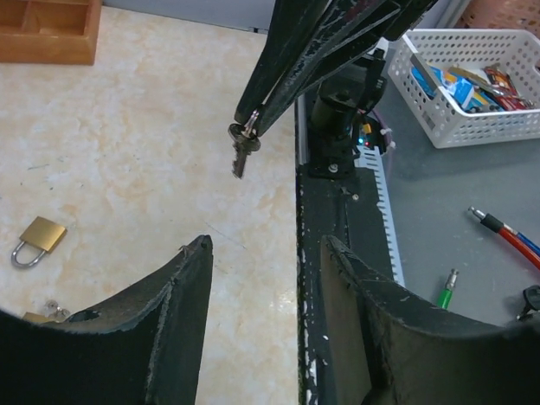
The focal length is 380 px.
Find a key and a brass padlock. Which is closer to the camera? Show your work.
Key: at (247, 144), depth ≈ 15.2 cm
Brass padlock: at (44, 234), depth ≈ 40.6 cm
Compare the depths: 15.2 < 40.6
Closer to the camera: key
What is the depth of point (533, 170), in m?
0.623
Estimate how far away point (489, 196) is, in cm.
56.9
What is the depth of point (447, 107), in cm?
55.8
